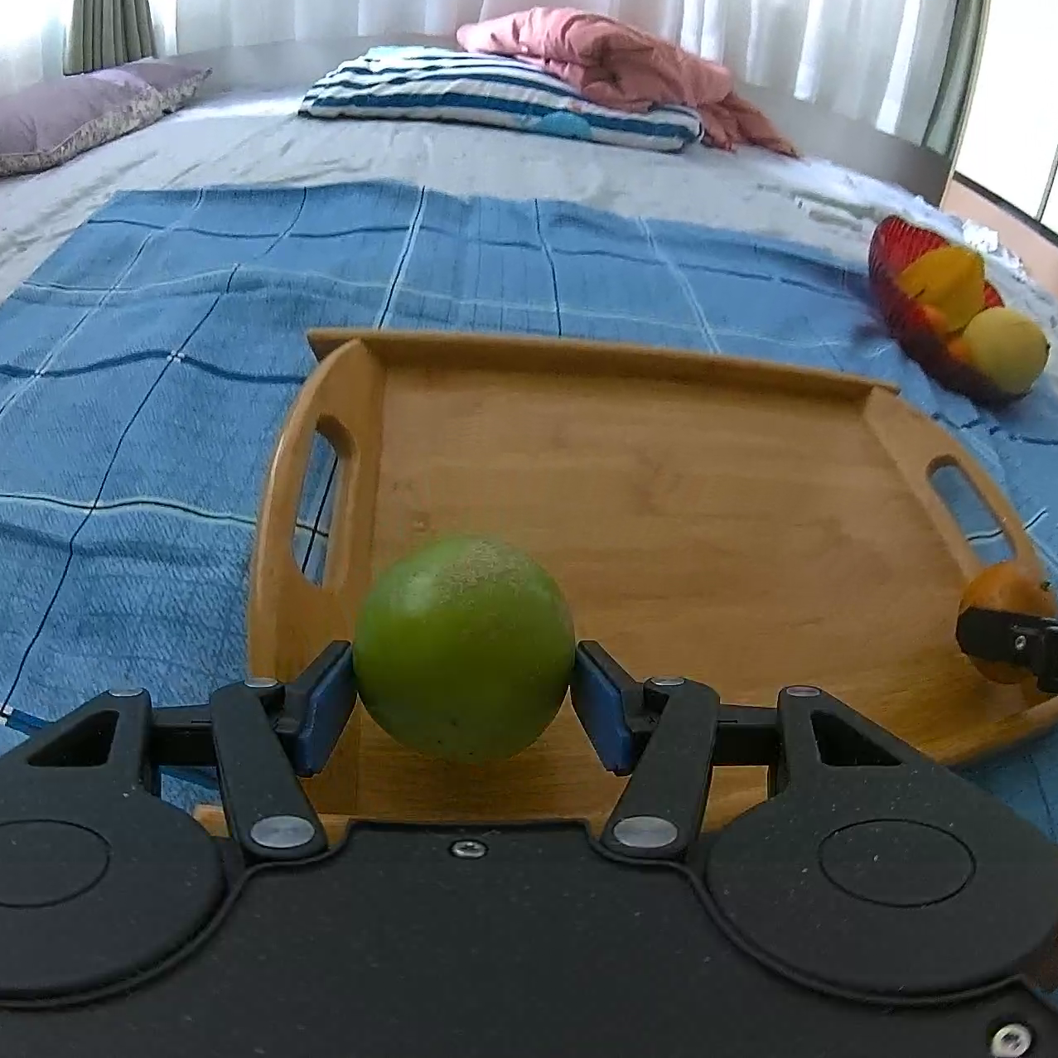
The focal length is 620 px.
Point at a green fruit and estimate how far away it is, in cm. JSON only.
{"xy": [463, 652], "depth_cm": 12.5}
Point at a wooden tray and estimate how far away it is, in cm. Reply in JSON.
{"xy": [749, 529], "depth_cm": 26.1}
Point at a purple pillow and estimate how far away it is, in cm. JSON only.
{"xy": [45, 124], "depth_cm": 77.2}
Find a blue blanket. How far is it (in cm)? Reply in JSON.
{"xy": [45, 536], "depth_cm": 22.8}
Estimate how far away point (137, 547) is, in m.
0.227
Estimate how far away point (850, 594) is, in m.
0.237
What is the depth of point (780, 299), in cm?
46.3
